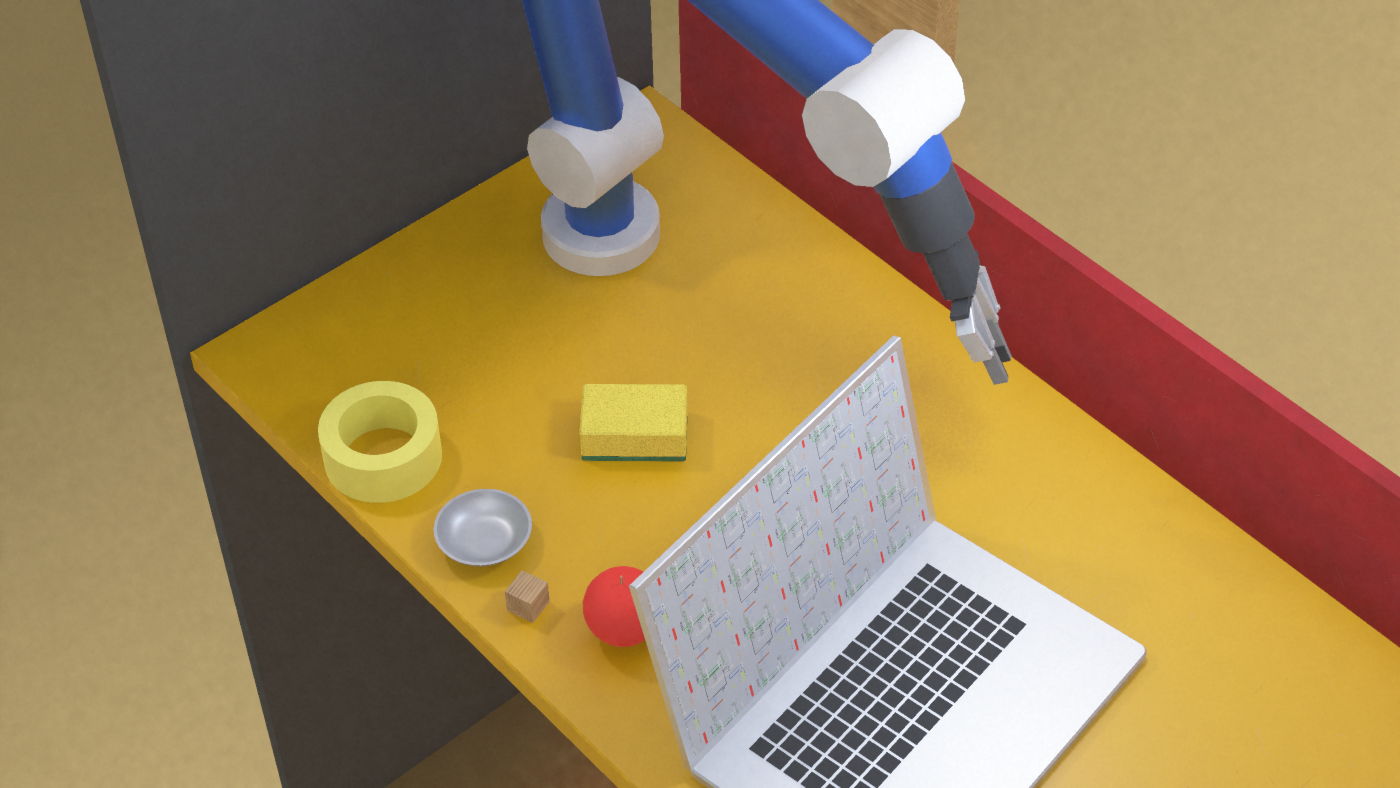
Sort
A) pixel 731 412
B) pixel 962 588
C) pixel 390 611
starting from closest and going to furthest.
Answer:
pixel 962 588 < pixel 731 412 < pixel 390 611

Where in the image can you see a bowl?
(482, 527)

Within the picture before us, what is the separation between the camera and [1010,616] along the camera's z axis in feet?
7.267

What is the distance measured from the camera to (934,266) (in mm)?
2136

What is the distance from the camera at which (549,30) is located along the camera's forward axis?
7.703 ft

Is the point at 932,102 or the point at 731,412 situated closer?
the point at 932,102

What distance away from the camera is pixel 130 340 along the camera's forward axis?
376.6 centimetres

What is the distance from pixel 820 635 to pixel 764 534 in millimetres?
159

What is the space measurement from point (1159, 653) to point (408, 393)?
75.2 centimetres

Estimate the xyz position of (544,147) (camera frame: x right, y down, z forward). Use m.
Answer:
(-0.156, -0.247, 2.443)

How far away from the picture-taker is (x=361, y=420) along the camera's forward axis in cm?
237.5

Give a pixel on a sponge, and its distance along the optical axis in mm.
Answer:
(633, 422), 2340 mm

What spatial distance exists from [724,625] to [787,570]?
8.5cm

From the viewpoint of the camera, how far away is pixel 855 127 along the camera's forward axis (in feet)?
6.621

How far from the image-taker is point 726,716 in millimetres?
2125

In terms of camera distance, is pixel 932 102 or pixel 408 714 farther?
pixel 408 714

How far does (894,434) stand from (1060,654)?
0.247 meters

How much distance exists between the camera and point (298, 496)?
2733 millimetres

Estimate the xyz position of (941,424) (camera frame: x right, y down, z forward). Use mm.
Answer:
(236, 30, 2387)
